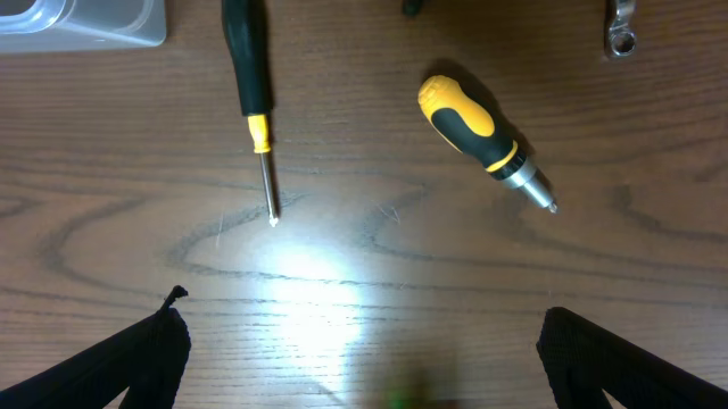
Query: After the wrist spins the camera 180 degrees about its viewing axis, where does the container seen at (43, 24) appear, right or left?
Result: right
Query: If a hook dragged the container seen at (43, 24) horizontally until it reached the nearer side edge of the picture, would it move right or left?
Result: left
